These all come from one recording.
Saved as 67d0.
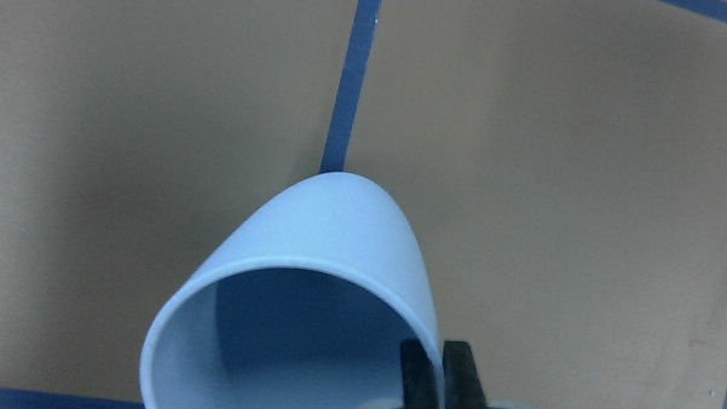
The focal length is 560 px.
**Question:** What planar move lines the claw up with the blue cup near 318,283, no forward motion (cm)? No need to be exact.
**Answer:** 4 cm to the left, 0 cm up

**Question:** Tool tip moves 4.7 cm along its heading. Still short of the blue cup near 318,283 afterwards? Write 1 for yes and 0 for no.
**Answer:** 1

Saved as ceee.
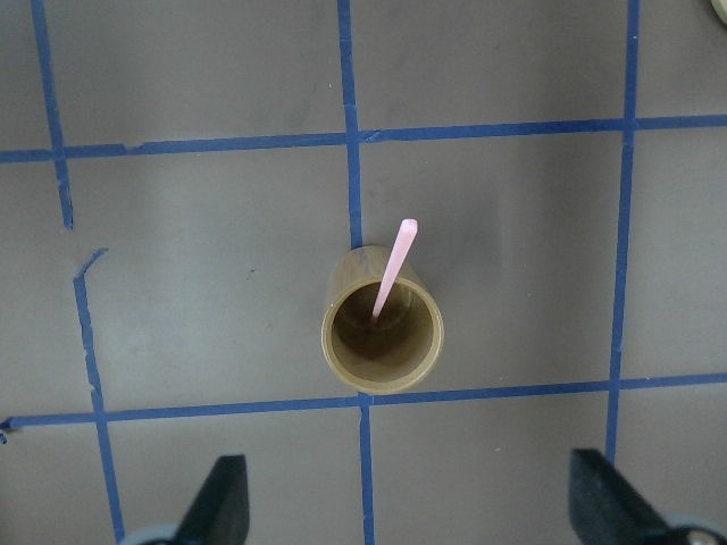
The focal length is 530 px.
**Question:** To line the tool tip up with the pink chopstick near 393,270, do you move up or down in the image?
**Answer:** up

